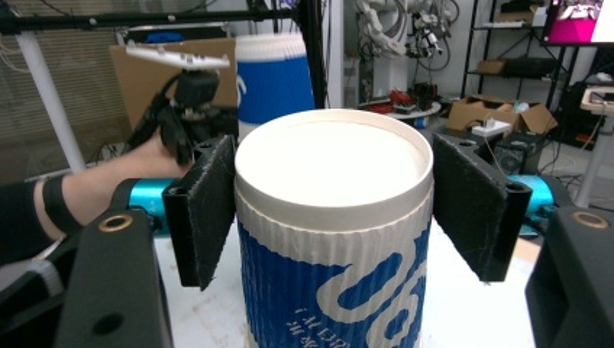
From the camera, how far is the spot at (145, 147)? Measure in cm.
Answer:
roughly 31.5 centimetres
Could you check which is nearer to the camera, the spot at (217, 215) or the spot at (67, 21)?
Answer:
the spot at (217, 215)
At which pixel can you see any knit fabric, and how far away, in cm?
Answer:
not found
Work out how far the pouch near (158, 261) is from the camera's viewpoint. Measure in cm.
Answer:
not found
